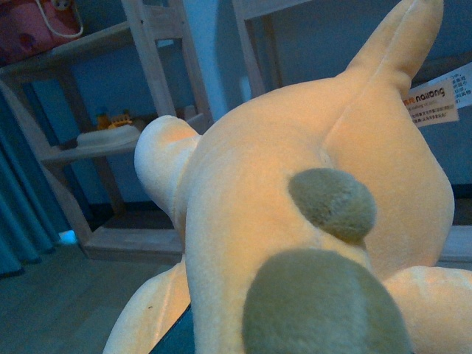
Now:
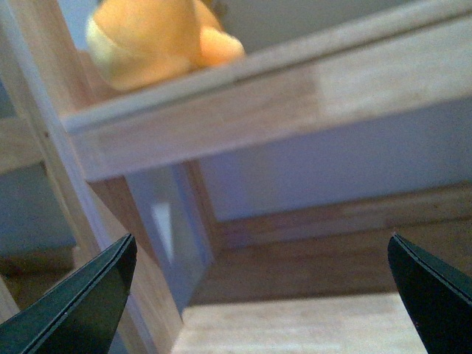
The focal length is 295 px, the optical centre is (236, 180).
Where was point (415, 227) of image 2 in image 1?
out of view
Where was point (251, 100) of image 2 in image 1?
out of view
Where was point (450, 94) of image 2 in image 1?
out of view
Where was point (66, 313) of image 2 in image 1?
on the gripper
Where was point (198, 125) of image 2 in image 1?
out of view
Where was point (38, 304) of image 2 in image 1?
on the gripper
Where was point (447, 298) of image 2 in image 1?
on the gripper
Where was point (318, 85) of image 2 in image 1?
out of view
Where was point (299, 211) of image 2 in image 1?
hidden
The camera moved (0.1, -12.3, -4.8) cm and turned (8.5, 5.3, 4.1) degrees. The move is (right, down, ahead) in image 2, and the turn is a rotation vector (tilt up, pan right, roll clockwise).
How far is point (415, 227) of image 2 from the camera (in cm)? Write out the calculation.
In image 1: out of view, so can't triangulate
Estimated depth ≈ 52.9 cm
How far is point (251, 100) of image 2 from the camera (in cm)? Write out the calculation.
In image 1: out of view, so can't triangulate
Estimated depth ≈ 24.3 cm
